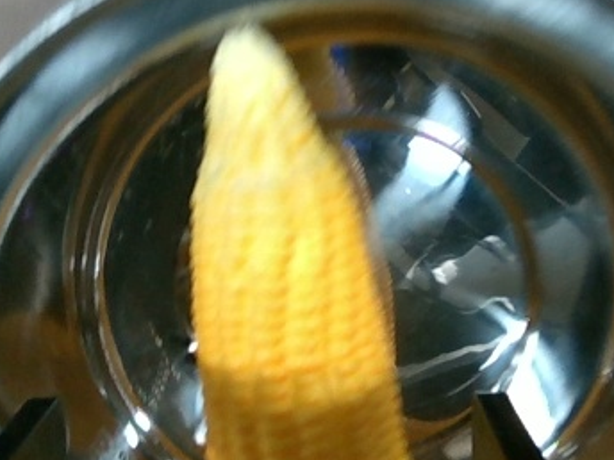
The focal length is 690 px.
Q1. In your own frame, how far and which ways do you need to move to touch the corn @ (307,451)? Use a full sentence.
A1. The gripper-frame move from the fingertips to the corn is 8 millimeters to the right, 10 millimeters down and 5 millimeters back.

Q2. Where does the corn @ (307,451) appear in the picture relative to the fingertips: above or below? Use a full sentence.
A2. The corn @ (307,451) appears below the fingertips in the picture.

